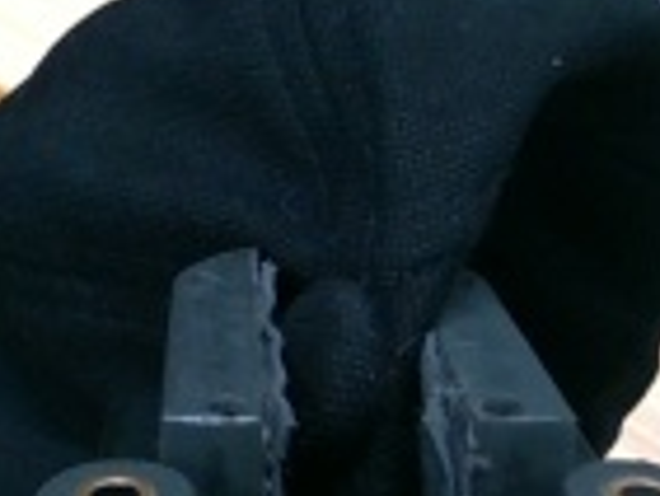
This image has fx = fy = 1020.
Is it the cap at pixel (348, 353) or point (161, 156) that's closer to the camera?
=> cap at pixel (348, 353)
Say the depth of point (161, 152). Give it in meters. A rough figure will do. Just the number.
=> 0.12
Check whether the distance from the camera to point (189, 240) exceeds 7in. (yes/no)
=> no
